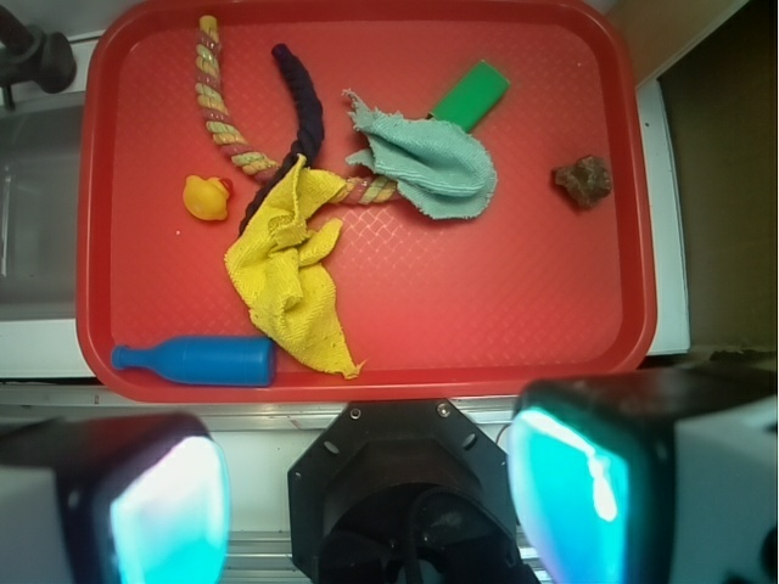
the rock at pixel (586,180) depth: 278 mm.
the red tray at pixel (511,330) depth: 285 mm.
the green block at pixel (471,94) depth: 280 mm.
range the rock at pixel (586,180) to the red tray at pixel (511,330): 119 mm.
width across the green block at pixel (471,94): 30 mm.
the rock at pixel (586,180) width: 35 mm.
